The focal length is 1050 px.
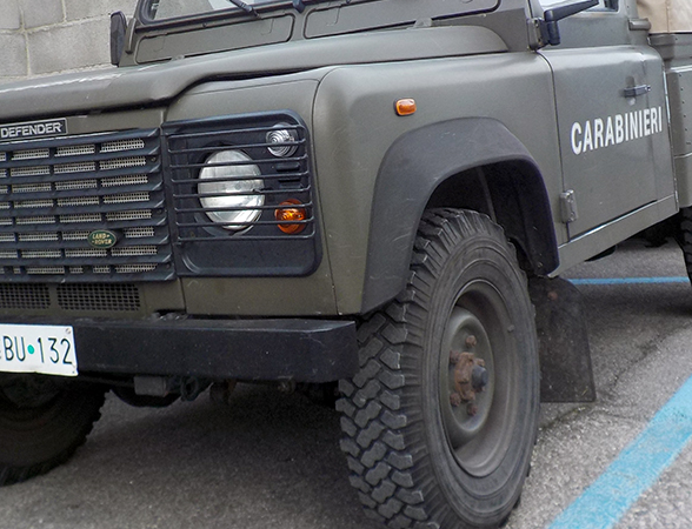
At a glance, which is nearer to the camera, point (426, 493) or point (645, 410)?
point (426, 493)

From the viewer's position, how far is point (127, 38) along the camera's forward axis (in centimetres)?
419

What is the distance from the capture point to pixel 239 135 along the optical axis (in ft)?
8.21

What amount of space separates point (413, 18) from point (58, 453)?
2007 millimetres

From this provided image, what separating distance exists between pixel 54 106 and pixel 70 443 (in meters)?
1.58

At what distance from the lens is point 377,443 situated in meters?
2.67

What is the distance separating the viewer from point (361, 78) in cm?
255

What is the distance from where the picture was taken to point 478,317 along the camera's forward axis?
123 inches

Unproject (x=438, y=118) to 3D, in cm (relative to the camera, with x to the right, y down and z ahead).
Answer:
(24, -39, 278)

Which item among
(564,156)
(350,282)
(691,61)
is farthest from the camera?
(691,61)

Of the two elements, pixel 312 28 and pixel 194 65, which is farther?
pixel 312 28

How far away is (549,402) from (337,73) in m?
2.00

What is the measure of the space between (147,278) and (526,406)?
1.24m

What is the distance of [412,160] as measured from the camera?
104 inches

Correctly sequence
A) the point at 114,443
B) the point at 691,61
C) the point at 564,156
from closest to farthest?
the point at 564,156 → the point at 114,443 → the point at 691,61

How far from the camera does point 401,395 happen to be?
104 inches

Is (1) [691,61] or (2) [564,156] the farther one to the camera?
(1) [691,61]

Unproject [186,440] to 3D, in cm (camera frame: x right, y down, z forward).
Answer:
(-62, 68, 405)

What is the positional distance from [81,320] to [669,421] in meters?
2.19

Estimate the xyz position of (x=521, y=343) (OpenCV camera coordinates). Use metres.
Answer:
(0.52, 0.23, 3.21)

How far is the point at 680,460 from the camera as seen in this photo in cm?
348

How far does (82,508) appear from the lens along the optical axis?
345 centimetres

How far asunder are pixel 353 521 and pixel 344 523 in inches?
1.3
